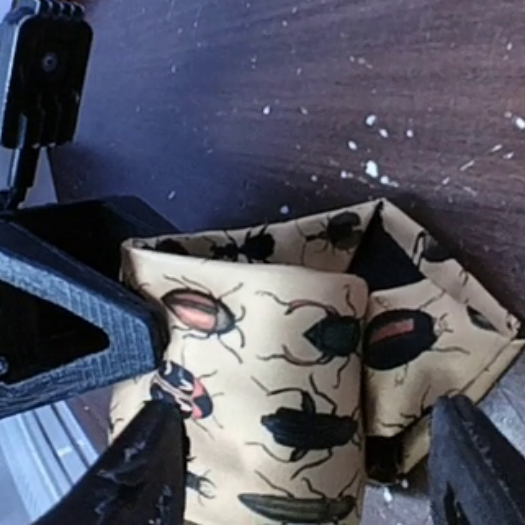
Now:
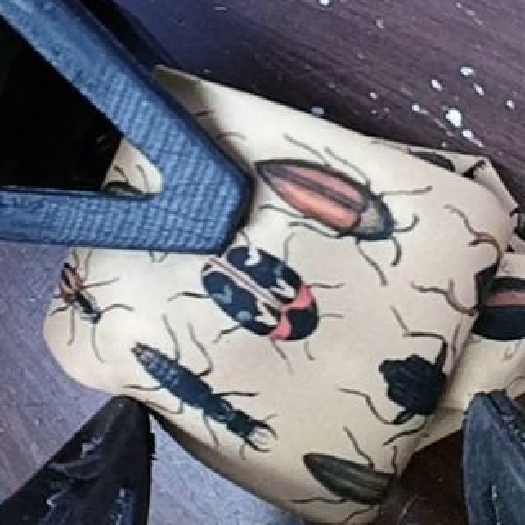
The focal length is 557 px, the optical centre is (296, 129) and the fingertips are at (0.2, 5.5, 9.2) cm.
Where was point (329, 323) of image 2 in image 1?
[218, 400]
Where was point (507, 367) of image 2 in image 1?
[405, 389]
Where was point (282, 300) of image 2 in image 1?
[187, 393]
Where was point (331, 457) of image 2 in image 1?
[256, 494]
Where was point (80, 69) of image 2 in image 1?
[43, 288]
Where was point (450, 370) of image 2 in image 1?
[349, 404]
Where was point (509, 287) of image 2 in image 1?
[389, 320]
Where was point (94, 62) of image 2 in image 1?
[48, 280]
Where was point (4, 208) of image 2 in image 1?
[47, 383]
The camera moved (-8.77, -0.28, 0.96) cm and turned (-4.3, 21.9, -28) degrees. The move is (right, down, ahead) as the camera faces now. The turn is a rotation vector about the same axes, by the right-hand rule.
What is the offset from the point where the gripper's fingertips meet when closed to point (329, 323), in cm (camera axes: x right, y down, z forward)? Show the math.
Same point in image 1: (218, 400)
Lens distortion: large, but it mostly cancels out here
Corrected for the turn = (218, 400) rotated by (4.3, -21.9, 28) degrees = (-144, 262)
Shift in x = -144 − 329 = -473 px
Pixels from centre = -144 − 296 = -440 px
Depth = (focal length × move right − pixels from centre × move ahead) / shift = (557 × (-8.77) − (-440) × 0.96) / (-473) = (-4884.89 − (-422.4)) / (-473) = -4462.49 / (-473) = 9.4 cm
Right of the camera = (x − centre x) × depth / focal length = (329 − 296) × 9.4 / 557 = 0.6 cm
Down from the camera = (y − centre y) × depth / focal length = (323 − 129) × 9.4 / 557 = 3.3 cm
From the fingertips = (right, down, depth) − fingertips = (0.6, 3.3, 9.4) − (0.2, 5.5, 9.2) = (0.4, -2.2, 0.2) cm
If I closed now, would that point be between the fingertips? maybe
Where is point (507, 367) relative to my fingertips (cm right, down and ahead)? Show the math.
Same point in image 1: (405, 389)
Lens distortion: large, but it mostly cancels out here
Corrected for the turn = (405, 389) rotated by (4.3, -21.9, 28) degrees = (71, 319)
Shift in x = 71 − 507 = -436 px
Pixels from centre = 71 − 296 = -225 px
Depth = (focal length × move right − pixels from centre × move ahead) / shift = (557 × (-8.77) − (-225) × 0.96) / (-436) = (-4884.89 − (-216)) / (-436) = -4668.89 / (-436) = 10.7 cm
Right of the camera ≈ 4.6 cm
Down from the camera ≈ 5.1 cm
From the fingertips = (right, down, depth) − fingertips = (4.6, 5.1, 10.7) − (0.2, 5.5, 9.2) = (4.4, -0.4, 1.5) cm
If I closed now, would that point be between the fingertips? no
